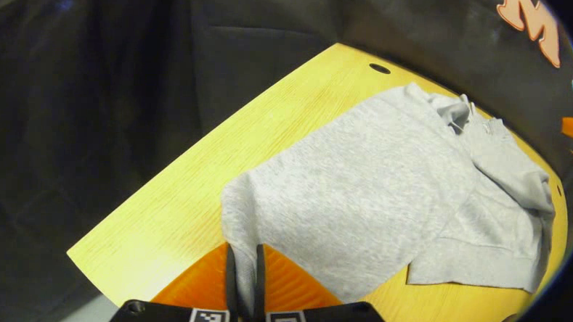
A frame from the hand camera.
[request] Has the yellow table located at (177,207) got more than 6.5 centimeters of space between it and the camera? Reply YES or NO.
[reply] YES.
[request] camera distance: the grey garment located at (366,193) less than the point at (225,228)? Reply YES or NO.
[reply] NO.
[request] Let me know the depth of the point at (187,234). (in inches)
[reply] 5.7 inches.
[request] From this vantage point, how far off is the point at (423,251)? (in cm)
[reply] 15.9 centimeters.
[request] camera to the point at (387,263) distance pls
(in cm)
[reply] 14.7 centimeters.
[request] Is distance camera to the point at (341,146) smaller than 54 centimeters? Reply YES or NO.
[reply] YES.
